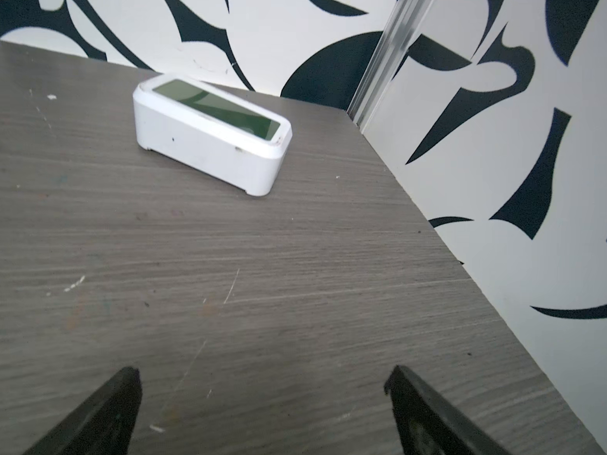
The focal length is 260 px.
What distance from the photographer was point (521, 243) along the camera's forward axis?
31.1 centimetres

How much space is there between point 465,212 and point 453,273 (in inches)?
4.60

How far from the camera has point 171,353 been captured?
13.4 cm

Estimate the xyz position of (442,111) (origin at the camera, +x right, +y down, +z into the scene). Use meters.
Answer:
(0.187, -0.150, 0.393)

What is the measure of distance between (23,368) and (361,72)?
542 millimetres

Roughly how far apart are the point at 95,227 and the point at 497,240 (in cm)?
39.7

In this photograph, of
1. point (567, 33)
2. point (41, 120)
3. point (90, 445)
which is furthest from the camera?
point (567, 33)

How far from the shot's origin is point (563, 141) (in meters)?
0.286

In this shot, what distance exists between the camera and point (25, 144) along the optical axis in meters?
0.181

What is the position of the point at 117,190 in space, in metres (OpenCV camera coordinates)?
(-0.147, -0.028, 0.188)

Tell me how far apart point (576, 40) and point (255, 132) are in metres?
0.306

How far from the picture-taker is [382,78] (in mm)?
472

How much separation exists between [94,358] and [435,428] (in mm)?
147

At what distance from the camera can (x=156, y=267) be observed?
16.1cm

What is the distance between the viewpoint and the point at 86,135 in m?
0.212

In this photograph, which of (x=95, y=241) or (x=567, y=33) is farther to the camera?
(x=567, y=33)

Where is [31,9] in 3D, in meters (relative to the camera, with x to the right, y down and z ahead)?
(-0.329, -0.249, 0.274)

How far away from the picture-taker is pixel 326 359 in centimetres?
16.8

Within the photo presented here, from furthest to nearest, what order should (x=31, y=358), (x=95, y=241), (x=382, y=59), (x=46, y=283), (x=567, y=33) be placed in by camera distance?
1. (x=382, y=59)
2. (x=567, y=33)
3. (x=95, y=241)
4. (x=46, y=283)
5. (x=31, y=358)

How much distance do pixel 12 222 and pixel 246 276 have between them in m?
0.154

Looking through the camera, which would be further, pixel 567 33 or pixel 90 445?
pixel 567 33

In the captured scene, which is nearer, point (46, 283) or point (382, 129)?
point (46, 283)

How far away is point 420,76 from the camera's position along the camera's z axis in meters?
0.425
